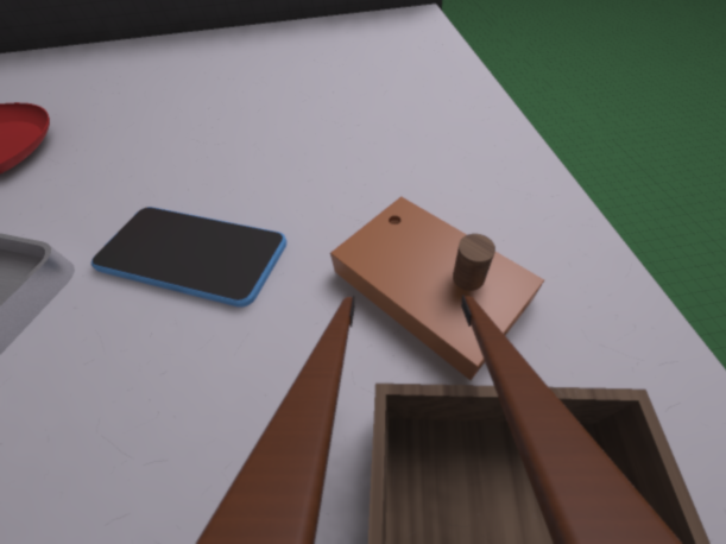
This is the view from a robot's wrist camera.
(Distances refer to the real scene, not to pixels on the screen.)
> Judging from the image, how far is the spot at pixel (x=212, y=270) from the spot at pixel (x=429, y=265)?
16.4cm
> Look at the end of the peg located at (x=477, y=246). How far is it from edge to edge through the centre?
2.1cm
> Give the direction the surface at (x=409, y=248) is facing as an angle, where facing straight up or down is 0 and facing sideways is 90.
0 deg
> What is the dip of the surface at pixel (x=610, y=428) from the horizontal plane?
90 deg
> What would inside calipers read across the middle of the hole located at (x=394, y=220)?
1.0cm
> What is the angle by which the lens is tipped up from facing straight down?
36 deg
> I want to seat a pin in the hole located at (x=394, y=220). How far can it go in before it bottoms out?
0.5cm
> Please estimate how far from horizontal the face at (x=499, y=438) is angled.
0 deg
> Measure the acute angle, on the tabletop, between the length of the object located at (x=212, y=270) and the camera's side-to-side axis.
18 deg
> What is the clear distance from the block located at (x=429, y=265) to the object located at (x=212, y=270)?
4.7cm
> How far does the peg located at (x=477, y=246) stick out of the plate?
3.2cm
